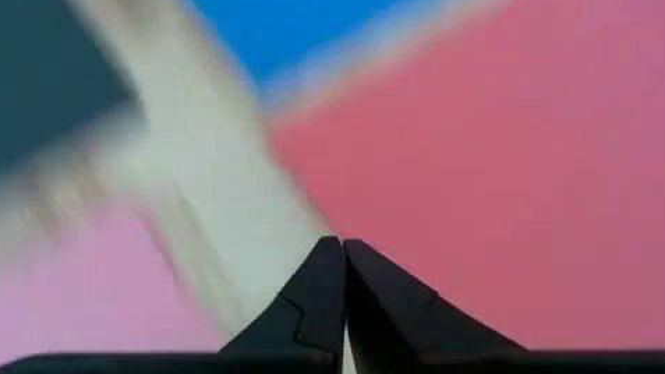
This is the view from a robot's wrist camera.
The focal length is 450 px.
<question>Is point 590,78 at a shallower depth than point 85,31? Write 1 for yes and 0 for no.</question>
<answer>0</answer>
<question>the depth at point 105,124 in centimetres?</question>
<answer>20 cm.</answer>
<question>Distance from camera to point 556,27 minus distance to point 289,324: what is it in centimetres?</question>
<answer>19 cm.</answer>
<question>Camera-to-point 566,228 range in centimetres?</question>
<answer>22 cm.</answer>
